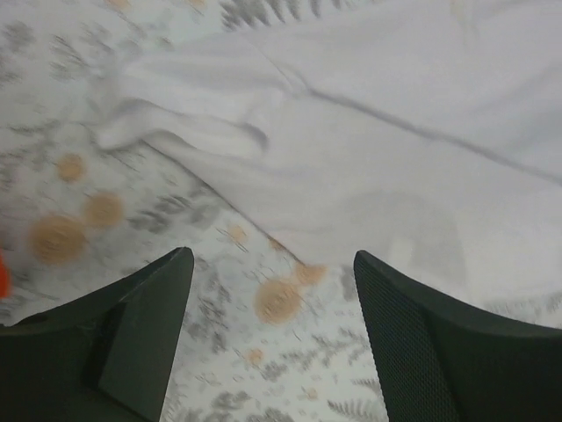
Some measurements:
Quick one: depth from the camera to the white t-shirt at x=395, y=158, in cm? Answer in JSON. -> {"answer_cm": 31.3}
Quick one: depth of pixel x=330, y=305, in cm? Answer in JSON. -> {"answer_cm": 30.9}
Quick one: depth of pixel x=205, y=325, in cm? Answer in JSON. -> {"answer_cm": 28.6}
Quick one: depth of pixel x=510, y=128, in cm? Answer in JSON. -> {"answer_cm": 33.8}
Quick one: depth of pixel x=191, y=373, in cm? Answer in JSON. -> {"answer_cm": 28.6}
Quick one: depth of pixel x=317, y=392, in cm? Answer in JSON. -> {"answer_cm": 31.2}
